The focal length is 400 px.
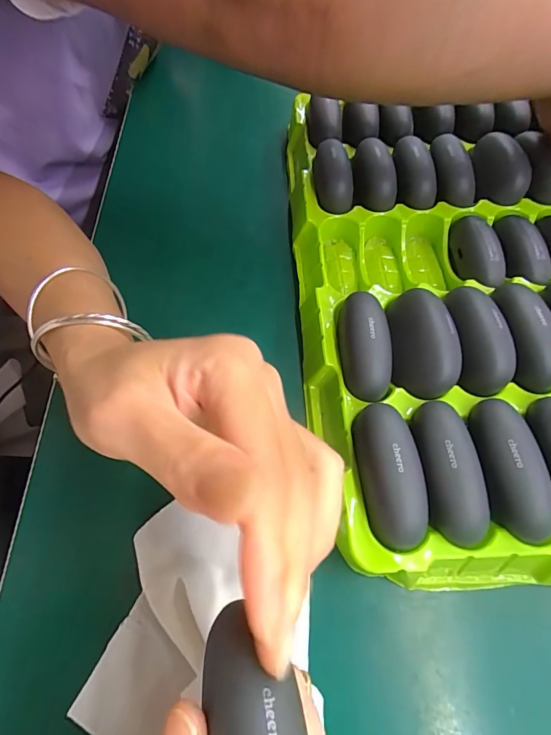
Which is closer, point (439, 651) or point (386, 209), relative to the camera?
point (439, 651)

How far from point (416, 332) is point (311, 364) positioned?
0.06 m

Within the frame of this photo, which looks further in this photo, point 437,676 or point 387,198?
point 387,198

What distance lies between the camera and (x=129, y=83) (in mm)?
411

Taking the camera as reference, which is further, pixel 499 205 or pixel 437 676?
pixel 499 205

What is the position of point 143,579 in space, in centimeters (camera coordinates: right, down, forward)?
(-6.5, 10.4, 19.5)

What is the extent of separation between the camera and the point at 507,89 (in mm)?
231

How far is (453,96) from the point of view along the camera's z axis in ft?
0.78

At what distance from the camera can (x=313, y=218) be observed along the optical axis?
288 mm

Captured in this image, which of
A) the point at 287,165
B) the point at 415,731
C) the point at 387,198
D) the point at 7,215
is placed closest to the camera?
the point at 415,731

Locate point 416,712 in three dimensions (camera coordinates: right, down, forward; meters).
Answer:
(0.061, 0.150, 0.174)

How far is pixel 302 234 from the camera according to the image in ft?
0.97

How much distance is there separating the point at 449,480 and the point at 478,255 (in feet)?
0.53

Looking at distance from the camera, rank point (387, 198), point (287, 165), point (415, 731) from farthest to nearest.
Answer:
point (287, 165) > point (387, 198) > point (415, 731)

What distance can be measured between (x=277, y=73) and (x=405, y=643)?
0.33 m

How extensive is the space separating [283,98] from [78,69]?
20.2cm

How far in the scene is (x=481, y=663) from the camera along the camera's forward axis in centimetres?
18.2

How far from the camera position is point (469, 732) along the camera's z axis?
0.558 ft

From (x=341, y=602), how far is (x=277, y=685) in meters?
0.09

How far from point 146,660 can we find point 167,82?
1.663 ft

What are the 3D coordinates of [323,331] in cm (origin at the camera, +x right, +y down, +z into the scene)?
(2.8, -2.1, 23.8)

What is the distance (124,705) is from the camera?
0.573 ft

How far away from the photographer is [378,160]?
288mm
